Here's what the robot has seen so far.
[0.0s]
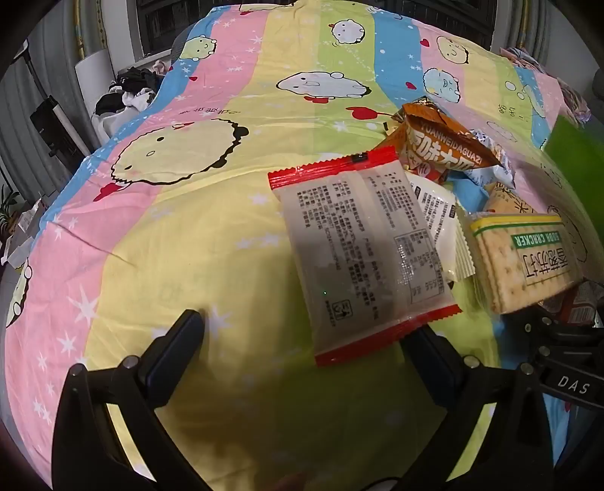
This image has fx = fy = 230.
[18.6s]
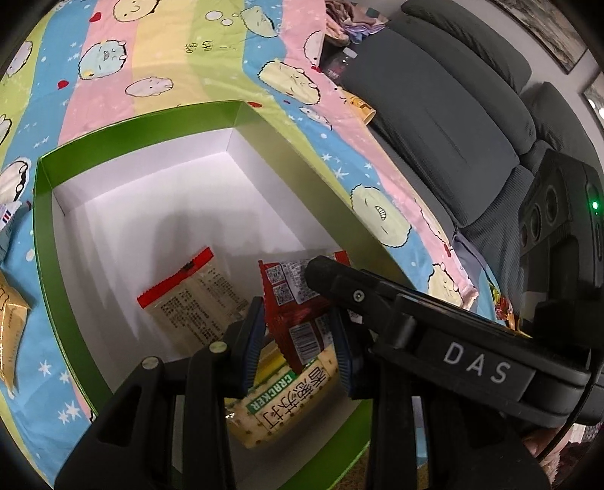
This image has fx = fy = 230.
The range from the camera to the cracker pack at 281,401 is 5.0 inches.
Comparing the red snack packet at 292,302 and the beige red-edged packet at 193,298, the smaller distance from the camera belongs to the red snack packet.
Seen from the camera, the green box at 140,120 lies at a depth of 5.1 inches.
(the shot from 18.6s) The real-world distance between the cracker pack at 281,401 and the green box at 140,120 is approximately 9.1 inches.
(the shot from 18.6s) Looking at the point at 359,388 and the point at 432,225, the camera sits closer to the point at 359,388.
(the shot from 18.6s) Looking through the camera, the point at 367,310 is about 3.3 inches away.
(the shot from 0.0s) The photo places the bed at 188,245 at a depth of 5.0 inches.
